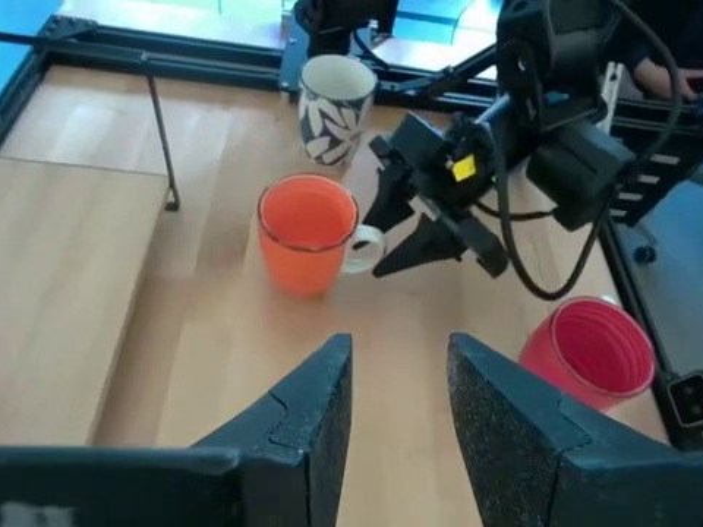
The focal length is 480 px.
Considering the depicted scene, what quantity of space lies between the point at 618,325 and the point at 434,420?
0.179 metres

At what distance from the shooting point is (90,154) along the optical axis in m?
0.543

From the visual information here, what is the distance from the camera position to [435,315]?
1.610 feet

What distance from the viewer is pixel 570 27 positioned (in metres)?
0.348

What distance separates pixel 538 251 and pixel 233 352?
369 millimetres

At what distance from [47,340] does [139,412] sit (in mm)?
92

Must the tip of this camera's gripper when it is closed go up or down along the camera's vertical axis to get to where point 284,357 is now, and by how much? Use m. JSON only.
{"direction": "down", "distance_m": 0.068}

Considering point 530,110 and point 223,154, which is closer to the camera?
point 530,110

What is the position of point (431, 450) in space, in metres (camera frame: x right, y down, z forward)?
(0.070, 0.163, 0.411)

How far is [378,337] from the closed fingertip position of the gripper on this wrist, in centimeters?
36.1

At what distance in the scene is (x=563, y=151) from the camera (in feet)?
1.240

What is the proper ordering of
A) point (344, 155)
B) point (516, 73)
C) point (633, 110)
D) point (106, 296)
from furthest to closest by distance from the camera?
point (633, 110) → point (344, 155) → point (106, 296) → point (516, 73)

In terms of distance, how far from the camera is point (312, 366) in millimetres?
85

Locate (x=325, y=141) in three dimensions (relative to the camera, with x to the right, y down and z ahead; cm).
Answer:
(-3.0, -14.0, 54.7)

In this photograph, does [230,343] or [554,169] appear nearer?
[554,169]

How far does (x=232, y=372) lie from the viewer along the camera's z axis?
0.424m

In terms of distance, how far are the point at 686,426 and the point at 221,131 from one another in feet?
1.962

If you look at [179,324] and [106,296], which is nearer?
[106,296]

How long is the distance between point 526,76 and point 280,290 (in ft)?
0.950

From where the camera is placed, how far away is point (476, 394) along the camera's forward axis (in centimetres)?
8.6

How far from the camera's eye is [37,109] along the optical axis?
0.570 metres

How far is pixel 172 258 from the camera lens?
482mm

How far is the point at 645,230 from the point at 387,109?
153.3 cm

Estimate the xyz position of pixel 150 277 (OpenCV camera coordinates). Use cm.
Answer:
(-19.8, 1.4, 46.6)

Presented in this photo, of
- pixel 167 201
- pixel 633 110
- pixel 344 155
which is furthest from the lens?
pixel 633 110

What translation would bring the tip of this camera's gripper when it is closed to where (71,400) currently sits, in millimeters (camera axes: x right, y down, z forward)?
(-218, 81, 239)

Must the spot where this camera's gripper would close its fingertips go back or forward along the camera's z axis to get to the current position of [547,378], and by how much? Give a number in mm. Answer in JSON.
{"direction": "forward", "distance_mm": 280}
